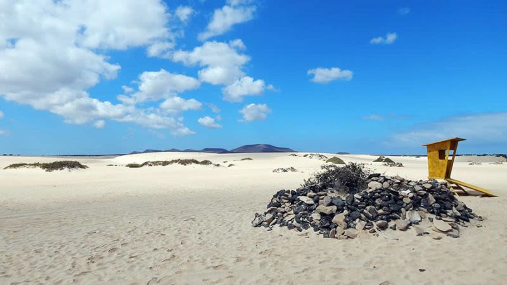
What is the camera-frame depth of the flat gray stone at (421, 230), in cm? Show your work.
Edges: (413, 226), (428, 233)
Real span parallel to the image plane: about 41.9 cm
Apparent span = sqrt((428 - 413)^2 + (233 - 226)^2) = 17 px
Focal length: about 310 px
Distance = focal length * real span / apparent span = 310 * 41.9 / 17 = 764.1 cm
